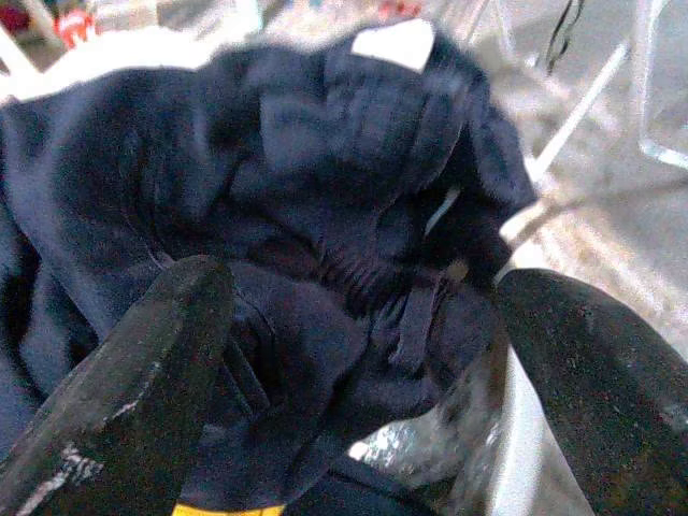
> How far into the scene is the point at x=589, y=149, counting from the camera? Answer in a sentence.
From the viewpoint of this photo, the point at x=589, y=149 is 105.5cm away.
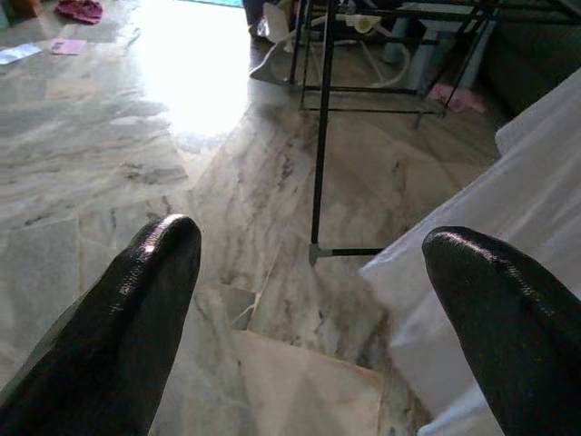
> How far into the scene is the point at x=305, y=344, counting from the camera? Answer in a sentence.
From the viewpoint of this photo, the point at x=305, y=344 is 80.5cm away.
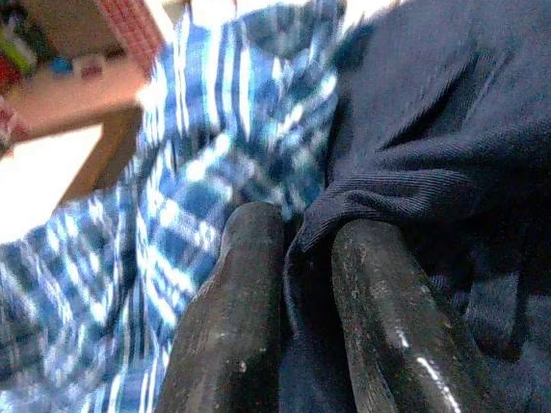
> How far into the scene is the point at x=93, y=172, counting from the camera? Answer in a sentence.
From the viewpoint of this photo, the point at x=93, y=172 is 70.7cm away.
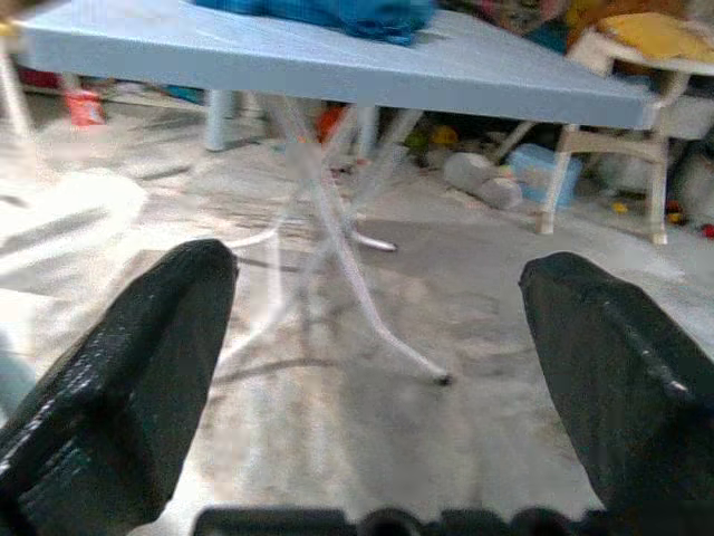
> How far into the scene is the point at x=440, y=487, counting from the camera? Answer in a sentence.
From the viewpoint of this photo, the point at x=440, y=487 is 88.1cm away.
